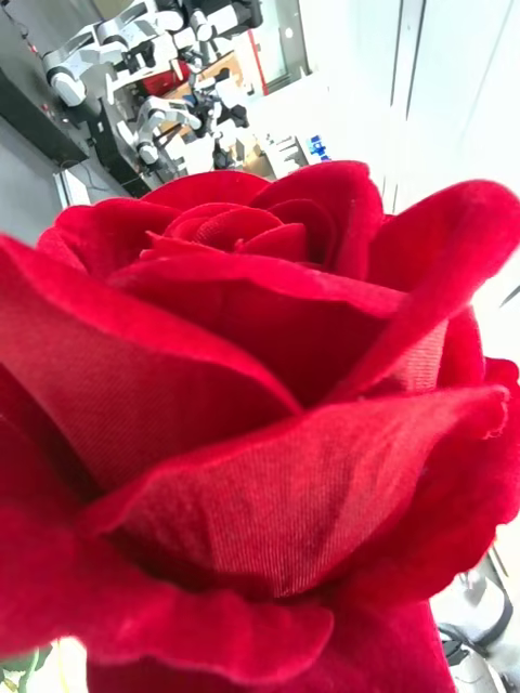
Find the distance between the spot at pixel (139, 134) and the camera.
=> 358 cm or so.
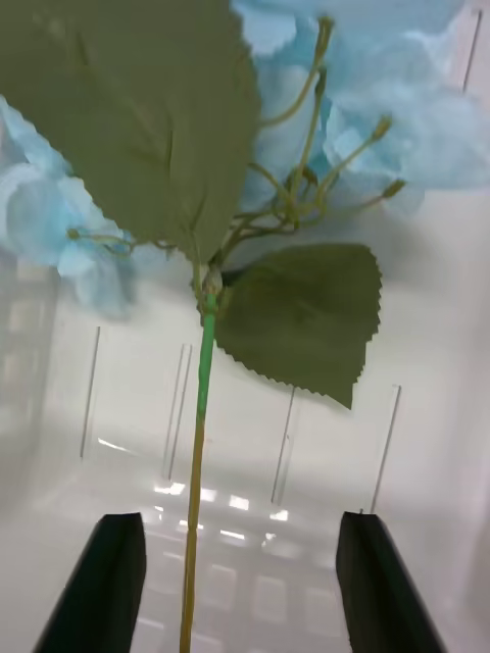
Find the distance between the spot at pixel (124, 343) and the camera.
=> 22 cm or so.
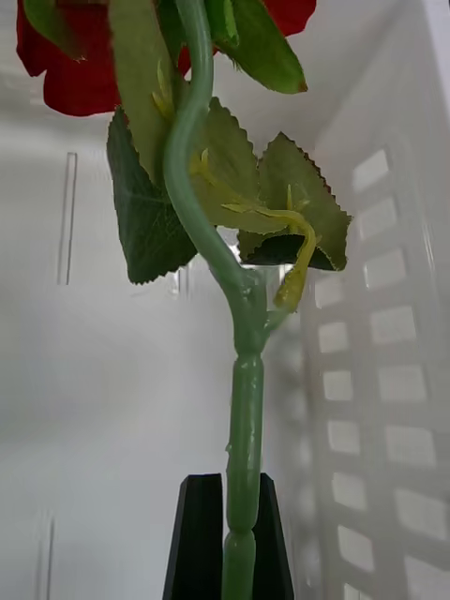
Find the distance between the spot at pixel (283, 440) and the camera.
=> 20 cm or so.
